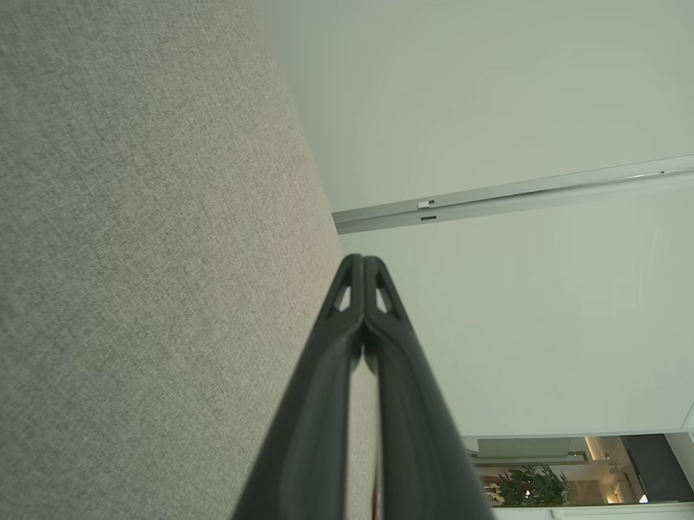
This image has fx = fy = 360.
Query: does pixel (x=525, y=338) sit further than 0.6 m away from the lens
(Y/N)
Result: Y
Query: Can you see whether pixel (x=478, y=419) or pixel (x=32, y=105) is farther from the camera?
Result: Pixel (x=478, y=419)
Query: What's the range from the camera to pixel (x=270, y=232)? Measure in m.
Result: Roughly 0.282 m
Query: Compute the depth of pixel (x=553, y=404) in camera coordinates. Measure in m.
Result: Roughly 1.058 m
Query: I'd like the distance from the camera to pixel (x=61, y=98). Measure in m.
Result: Roughly 0.134 m
